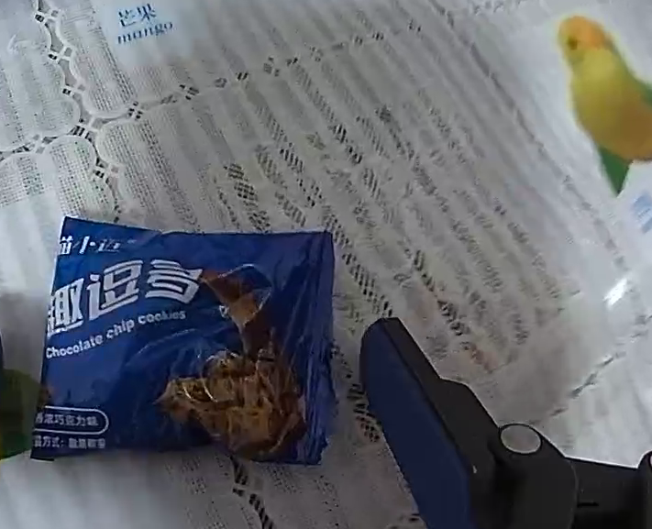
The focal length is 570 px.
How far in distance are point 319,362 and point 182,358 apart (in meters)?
0.03

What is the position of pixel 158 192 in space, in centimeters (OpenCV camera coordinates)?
(-4.0, -1.7, 12.9)

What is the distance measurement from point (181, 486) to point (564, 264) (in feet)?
0.39

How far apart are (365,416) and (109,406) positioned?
57 millimetres

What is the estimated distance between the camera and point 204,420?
0.10 metres

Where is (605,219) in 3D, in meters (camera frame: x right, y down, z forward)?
(0.092, -0.011, 0.167)

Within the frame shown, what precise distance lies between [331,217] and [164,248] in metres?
0.04

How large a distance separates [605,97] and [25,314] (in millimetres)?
202

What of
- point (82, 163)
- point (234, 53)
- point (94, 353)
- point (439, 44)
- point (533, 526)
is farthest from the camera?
point (439, 44)

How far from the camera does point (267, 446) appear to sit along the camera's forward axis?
0.358ft

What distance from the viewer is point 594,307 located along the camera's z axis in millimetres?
155

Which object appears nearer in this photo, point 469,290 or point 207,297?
point 207,297

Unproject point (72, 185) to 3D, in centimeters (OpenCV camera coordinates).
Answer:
(-6.0, -1.8, 12.3)

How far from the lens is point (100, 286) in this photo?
0.346ft

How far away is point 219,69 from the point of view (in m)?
0.14

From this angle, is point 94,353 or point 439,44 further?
point 439,44

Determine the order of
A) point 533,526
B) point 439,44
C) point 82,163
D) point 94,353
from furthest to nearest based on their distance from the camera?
point 439,44 > point 82,163 > point 94,353 > point 533,526

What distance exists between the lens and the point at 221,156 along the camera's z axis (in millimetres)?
137

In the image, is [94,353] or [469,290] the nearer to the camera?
[94,353]

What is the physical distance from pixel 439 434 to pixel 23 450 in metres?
0.08

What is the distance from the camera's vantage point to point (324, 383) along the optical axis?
0.12 metres

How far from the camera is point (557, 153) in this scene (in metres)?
0.17

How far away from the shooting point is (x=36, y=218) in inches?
4.64
